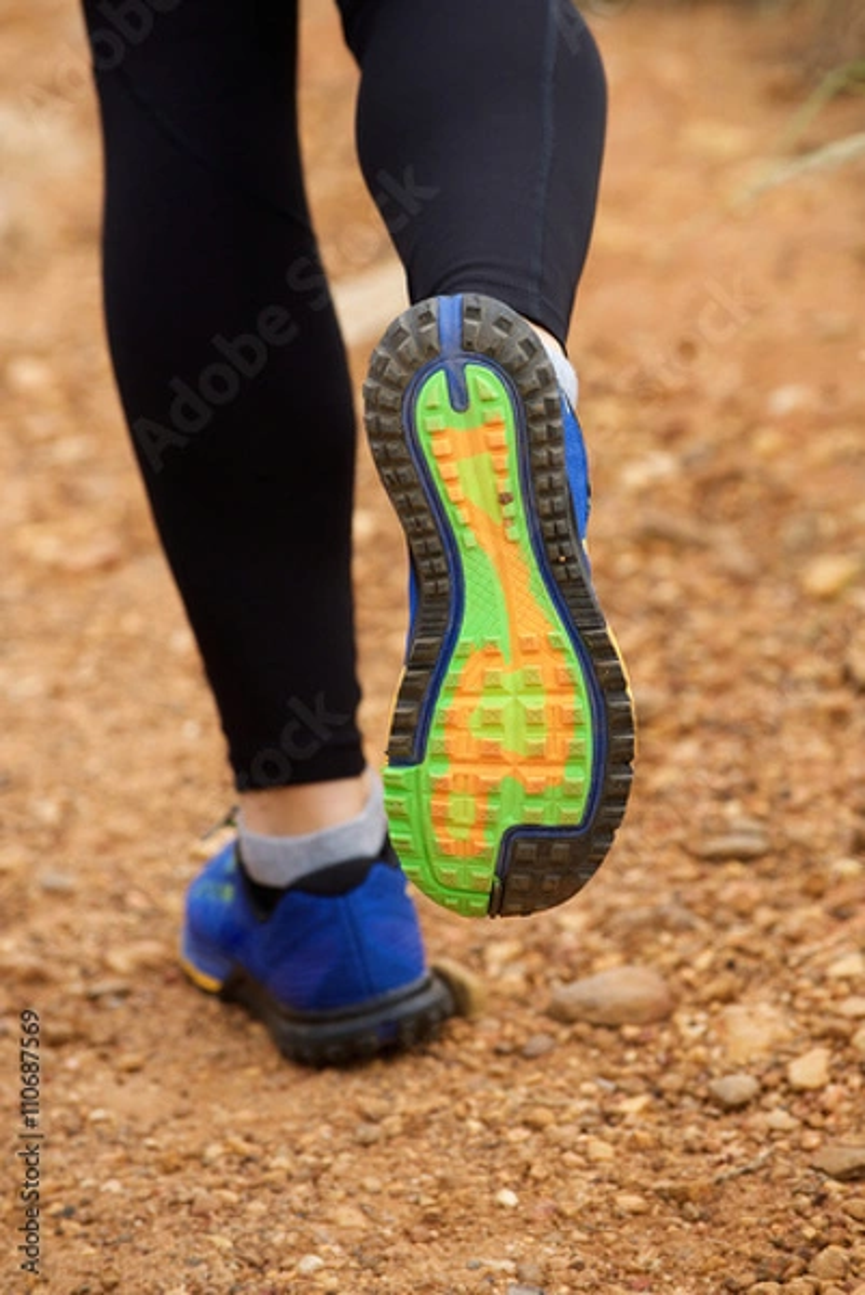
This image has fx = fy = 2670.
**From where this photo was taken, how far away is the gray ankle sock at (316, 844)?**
Estimated at 1.28 m.

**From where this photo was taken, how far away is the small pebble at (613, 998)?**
Estimated at 1.34 m.

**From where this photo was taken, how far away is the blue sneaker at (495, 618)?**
Estimated at 1.03 m.

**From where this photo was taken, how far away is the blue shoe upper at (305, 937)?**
Estimated at 1.30 m.

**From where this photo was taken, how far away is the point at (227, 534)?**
Estimated at 1.20 m.

